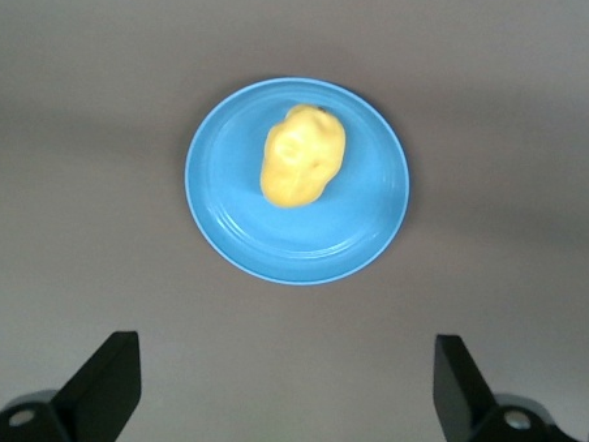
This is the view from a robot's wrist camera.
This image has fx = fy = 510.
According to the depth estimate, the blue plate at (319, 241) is 492 mm from the camera.
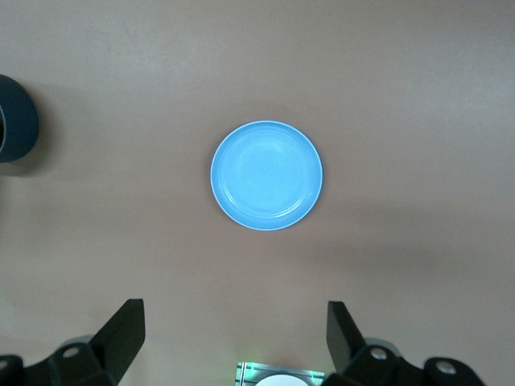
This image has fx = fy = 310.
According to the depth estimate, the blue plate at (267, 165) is 571 mm from the camera.
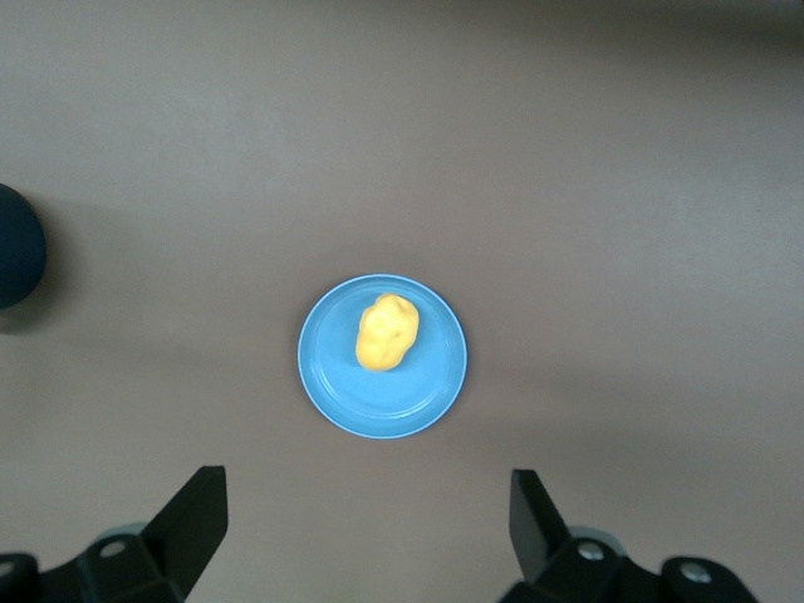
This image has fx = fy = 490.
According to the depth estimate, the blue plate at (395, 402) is 603 mm from the camera.
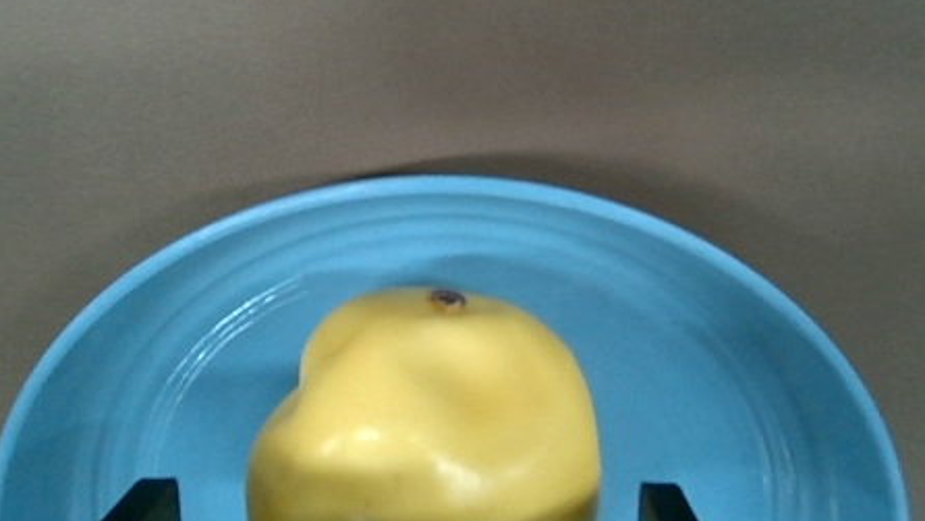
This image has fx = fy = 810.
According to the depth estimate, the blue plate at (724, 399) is 185 mm from the camera.
